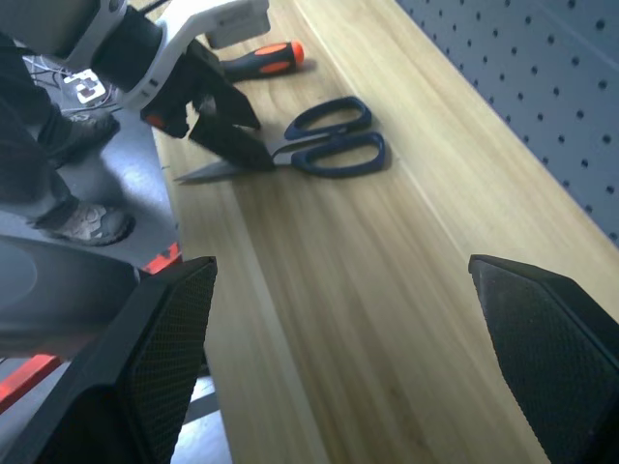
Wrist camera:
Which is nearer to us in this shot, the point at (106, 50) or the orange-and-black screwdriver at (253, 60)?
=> The point at (106, 50).
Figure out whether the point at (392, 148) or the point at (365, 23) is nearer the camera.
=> The point at (392, 148).
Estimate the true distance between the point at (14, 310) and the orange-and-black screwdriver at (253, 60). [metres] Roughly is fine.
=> About 0.29 m.
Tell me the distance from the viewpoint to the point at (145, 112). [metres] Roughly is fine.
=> About 0.25 m.
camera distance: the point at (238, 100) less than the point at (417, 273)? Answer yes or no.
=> No.
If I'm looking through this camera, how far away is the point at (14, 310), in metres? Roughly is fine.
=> About 0.28 m.
